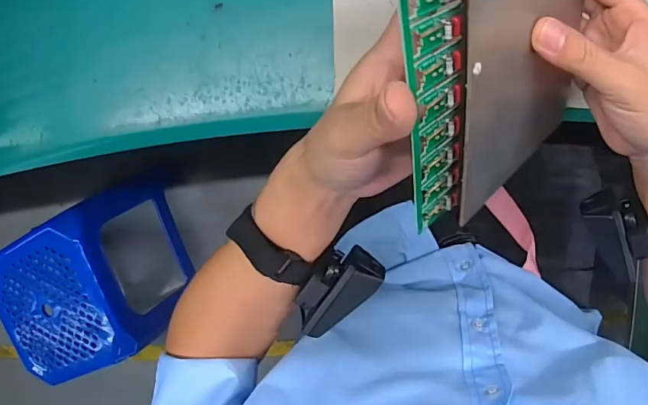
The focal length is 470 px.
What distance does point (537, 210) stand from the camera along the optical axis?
48.4 centimetres

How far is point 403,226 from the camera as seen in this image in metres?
0.494

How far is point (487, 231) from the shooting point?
48.7 centimetres

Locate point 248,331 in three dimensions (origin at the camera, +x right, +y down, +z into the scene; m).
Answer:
(-0.058, 0.095, 0.339)

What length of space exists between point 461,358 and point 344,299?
4.12 inches

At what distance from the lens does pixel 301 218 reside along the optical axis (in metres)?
0.297

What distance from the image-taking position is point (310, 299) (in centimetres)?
31.5

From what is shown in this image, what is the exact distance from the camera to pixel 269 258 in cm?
31.1

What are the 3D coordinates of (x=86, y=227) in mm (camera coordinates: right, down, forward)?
(-389, 30, 697)

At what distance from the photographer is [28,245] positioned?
66.9 centimetres

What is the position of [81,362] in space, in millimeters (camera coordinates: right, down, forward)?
(-420, 253, 687)

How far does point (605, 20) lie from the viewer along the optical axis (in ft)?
0.762

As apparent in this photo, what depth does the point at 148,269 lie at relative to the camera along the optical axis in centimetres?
114.7
